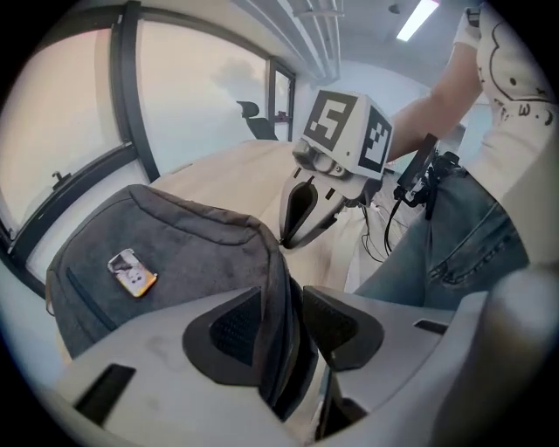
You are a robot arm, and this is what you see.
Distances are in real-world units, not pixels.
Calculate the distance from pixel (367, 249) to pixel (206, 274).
Roughly 1380 mm
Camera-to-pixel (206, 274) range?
Roughly 143 mm
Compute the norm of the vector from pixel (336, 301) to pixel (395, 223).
Roughly 2020 mm
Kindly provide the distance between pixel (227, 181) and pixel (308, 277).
Roughly 360 mm
